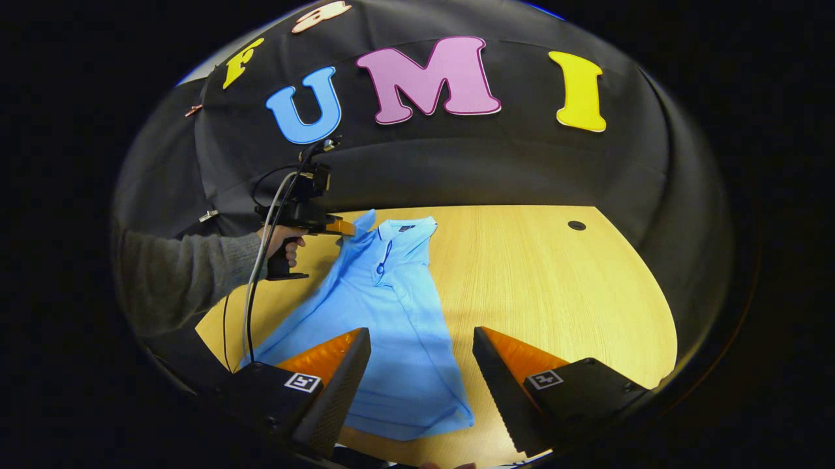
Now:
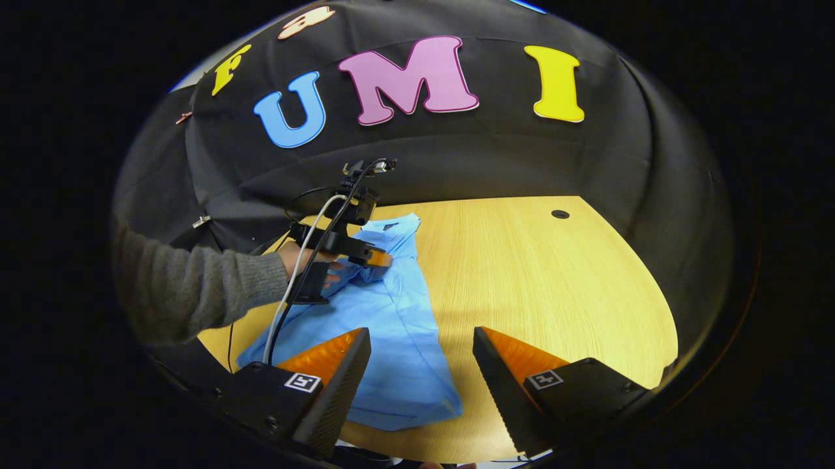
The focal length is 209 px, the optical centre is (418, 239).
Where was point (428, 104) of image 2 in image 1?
[448, 106]
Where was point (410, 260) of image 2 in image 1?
[422, 267]
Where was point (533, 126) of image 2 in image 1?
[555, 134]
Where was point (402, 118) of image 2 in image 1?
[421, 119]
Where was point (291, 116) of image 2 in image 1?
[305, 111]
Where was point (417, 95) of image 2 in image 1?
[438, 96]
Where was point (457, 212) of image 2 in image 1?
[474, 218]
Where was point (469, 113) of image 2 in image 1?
[490, 117]
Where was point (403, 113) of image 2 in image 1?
[422, 113]
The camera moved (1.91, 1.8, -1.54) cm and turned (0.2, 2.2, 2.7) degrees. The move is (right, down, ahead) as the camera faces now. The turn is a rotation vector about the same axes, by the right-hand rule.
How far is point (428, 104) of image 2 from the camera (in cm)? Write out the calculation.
Match in image 1: (448, 106)
Lens distortion: too large to triangulate
Depth by eye ≈ 44.3 cm
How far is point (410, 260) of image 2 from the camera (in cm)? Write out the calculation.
Match in image 1: (422, 267)
Lens distortion: small
With the camera's turn undone = (422, 267) rotated by (-0.2, -2.2, -2.7) degrees = (415, 268)
Shift in y = 268 - 260 = 8 px, too small to triangulate
Depth by eye ≈ 41.1 cm
